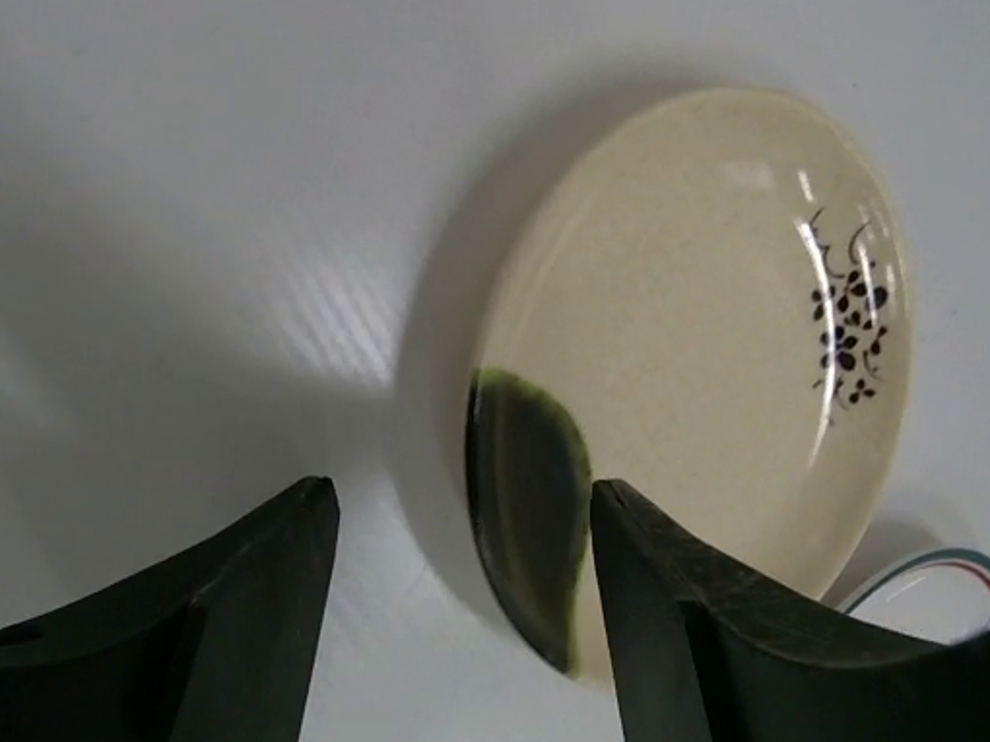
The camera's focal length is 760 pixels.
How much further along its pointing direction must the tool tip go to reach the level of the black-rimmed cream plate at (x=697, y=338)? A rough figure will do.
I'd say 5 cm.
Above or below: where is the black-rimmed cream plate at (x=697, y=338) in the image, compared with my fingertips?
In the image, the black-rimmed cream plate at (x=697, y=338) is above the fingertips.
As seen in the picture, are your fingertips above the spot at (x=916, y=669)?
Yes.
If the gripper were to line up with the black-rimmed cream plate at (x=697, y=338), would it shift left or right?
Right, I think.
